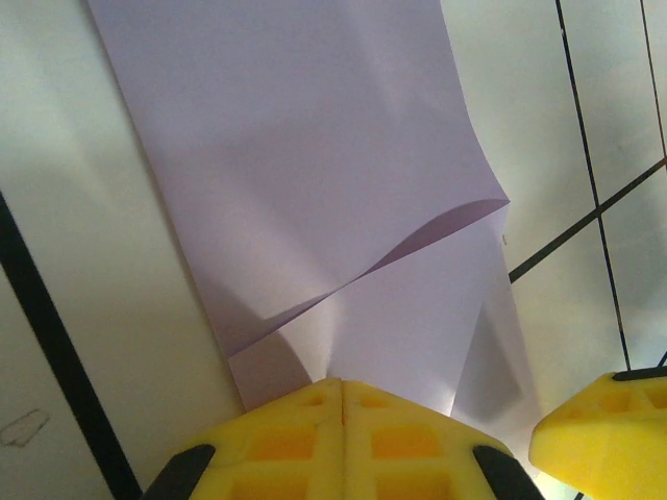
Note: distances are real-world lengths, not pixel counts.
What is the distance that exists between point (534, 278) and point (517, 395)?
1.64 inches

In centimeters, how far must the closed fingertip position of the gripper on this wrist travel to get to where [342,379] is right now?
0.5

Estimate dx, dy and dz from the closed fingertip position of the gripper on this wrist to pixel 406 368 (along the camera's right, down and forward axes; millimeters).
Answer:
(19, -3, 17)

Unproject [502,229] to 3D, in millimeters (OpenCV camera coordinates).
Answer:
(58, -8, 139)

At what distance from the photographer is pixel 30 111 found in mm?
64

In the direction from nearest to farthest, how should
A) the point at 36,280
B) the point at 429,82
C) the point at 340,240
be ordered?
the point at 36,280 → the point at 340,240 → the point at 429,82

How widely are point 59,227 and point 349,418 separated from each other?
5.8 centimetres

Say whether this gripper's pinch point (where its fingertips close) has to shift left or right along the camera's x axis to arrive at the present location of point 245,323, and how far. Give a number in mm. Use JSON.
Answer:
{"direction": "left", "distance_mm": 19}

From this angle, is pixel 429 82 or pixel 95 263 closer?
pixel 95 263

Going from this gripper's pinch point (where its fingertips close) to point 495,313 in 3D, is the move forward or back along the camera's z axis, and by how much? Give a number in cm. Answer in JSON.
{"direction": "forward", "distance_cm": 4.1}

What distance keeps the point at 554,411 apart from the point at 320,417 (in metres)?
0.100

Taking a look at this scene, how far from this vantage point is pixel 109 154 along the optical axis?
0.070 meters

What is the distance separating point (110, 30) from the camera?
7.1cm

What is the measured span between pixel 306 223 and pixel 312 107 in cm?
2.7

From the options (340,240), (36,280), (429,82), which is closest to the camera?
(36,280)

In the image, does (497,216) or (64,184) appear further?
(497,216)

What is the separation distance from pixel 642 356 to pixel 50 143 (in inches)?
10.21

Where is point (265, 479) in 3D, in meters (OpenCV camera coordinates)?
(-0.009, 0.032, 0.058)

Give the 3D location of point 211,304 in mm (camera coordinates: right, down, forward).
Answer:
(-23, 10, 80)

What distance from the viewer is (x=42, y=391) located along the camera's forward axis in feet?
0.209

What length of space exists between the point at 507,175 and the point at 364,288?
0.074 m

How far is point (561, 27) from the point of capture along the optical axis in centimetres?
16.8

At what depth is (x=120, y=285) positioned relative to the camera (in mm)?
71

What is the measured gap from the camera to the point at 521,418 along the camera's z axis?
142 millimetres

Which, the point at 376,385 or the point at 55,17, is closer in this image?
the point at 55,17

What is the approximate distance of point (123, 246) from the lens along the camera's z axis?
0.071m

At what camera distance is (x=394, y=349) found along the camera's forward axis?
0.353 feet
